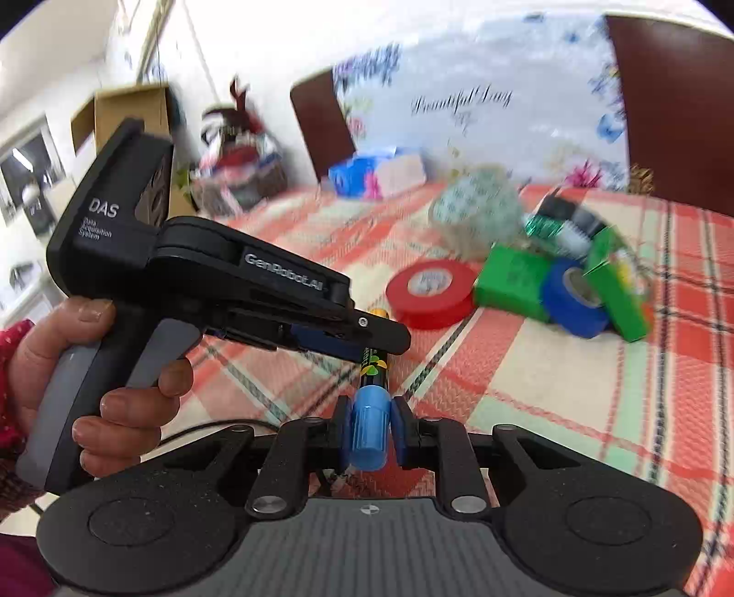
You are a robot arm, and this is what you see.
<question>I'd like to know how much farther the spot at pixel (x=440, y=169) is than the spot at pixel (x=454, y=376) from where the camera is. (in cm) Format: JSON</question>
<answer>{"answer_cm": 32}</answer>
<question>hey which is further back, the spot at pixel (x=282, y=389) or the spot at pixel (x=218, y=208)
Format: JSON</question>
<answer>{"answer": "spot at pixel (x=218, y=208)"}</answer>
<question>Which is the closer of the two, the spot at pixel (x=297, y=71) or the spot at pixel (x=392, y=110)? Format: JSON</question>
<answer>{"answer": "spot at pixel (x=392, y=110)"}</answer>
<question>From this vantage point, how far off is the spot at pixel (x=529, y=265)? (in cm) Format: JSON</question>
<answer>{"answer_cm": 25}</answer>
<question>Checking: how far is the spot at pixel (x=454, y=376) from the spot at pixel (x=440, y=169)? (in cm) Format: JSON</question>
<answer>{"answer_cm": 43}</answer>
